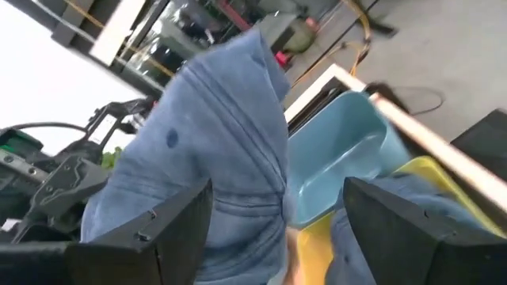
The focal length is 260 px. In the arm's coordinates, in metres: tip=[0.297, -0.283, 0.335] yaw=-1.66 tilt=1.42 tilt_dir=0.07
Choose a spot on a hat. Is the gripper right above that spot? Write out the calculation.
Hat: at (222, 150)
Going straight down, the gripper lands at: (288, 190)
Error right in the picture ≈ -0.013 m
Error up in the picture ≈ 0.016 m
Picture right, in the arm's axes = (cos(yaw), sin(yaw)) = (cos(-1.66), sin(-1.66)) = (-0.089, -0.996)
Picture up, in the arm's axes = (-sin(yaw), cos(yaw)) = (0.996, -0.089)
Move = error right × picture right + error up × picture up = -0.013 × (-0.089, -0.996) + 0.016 × (0.996, -0.089) = (0.017, 0.012) m
New position = tip + move = (0.297, -0.283) + (0.017, 0.012) = (0.314, -0.271) m
Distance to move = √(0.017² + 0.012²) = 0.021 m
Lined up (within 0.02 m)? 0.021 ≥ 0.02, so no
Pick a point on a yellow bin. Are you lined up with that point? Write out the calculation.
Yellow bin: at (428, 169)
Going straight down, the gripper lands at: (288, 190)
Error right in the picture ≈ 0.056 m
Error up in the picture ≈ 0.201 m
Picture right, in the arm's axes = (cos(yaw), sin(yaw)) = (cos(-1.66), sin(-1.66)) = (-0.089, -0.996)
Picture up, in the arm's axes = (-sin(yaw), cos(yaw)) = (0.996, -0.089)
Move = error right × picture right + error up × picture up = 0.056 × (-0.089, -0.996) + 0.201 × (0.996, -0.089) = (0.195, -0.074) m
New position = tip + move = (0.297, -0.283) + (0.195, -0.074) = (0.492, -0.357) m
Distance to move = √(0.195² + (-0.074)²) = 0.209 m
Lined up (within 0.02 m)? 0.209 ≥ 0.02, so no
